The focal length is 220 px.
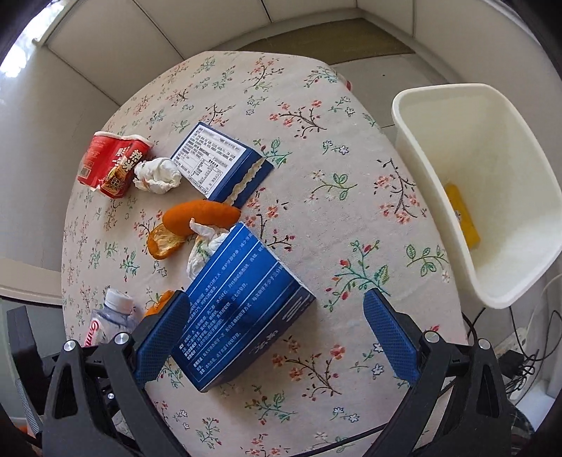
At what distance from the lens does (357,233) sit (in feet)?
0.49

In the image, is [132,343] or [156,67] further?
[156,67]

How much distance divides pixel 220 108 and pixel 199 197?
120mm

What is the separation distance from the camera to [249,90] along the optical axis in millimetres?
220

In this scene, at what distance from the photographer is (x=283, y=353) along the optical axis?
5.64 inches

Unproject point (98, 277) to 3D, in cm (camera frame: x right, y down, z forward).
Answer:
(-26.1, 6.4, 23.1)

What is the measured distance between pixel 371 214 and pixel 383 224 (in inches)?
0.45

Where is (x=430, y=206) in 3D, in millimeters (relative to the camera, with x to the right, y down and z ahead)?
(127, -22, 146)

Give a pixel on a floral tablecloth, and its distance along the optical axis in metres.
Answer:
(351, 196), 0.155 metres

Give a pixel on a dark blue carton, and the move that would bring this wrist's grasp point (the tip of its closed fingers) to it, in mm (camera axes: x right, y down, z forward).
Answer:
(242, 309), offset (-21, 8, -10)

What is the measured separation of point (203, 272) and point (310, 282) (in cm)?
7.4

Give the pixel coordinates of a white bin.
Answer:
(519,225)

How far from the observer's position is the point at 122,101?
0.70 meters

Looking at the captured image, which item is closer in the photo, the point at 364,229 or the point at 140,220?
the point at 364,229

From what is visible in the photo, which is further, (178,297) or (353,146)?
(353,146)

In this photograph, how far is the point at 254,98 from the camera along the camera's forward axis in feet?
0.69

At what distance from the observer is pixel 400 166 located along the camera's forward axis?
0.497ft

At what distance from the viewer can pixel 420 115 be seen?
17.4 centimetres

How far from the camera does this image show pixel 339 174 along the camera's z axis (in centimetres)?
16.2

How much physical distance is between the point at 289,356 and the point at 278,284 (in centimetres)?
6.8
